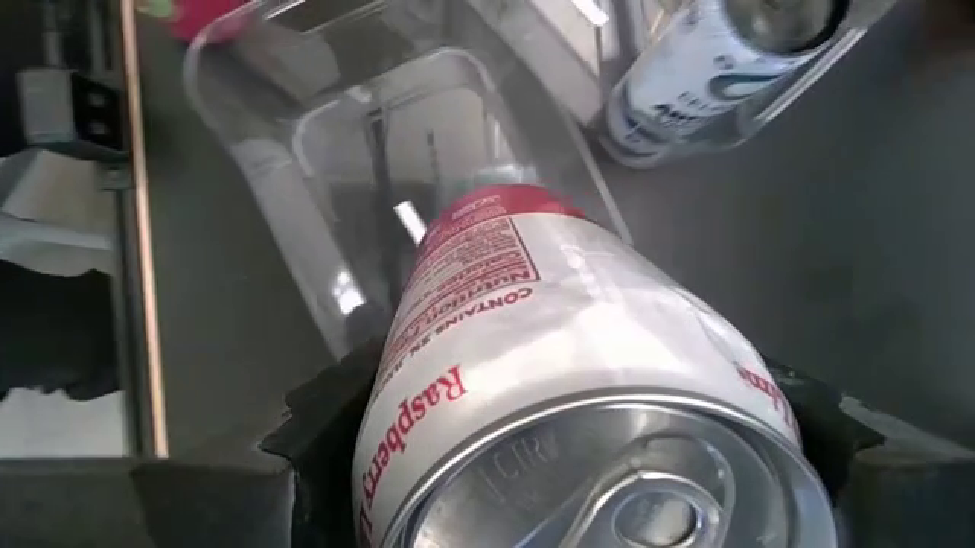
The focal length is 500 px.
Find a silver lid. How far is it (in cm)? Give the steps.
Pixel: (634, 474)
Endpoints: (454, 475), (812, 475)
Size in pixels = 812 − 454 = 358 px
True size ≈ 4.7 cm
Depth = focal length × true size / size in pixels = 500 × 4.7 / 358 = 6.6 cm
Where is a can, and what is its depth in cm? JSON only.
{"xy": [581, 420], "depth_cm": 6.5}
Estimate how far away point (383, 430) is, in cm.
7.0
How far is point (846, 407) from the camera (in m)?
0.07
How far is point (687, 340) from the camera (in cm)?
7.1
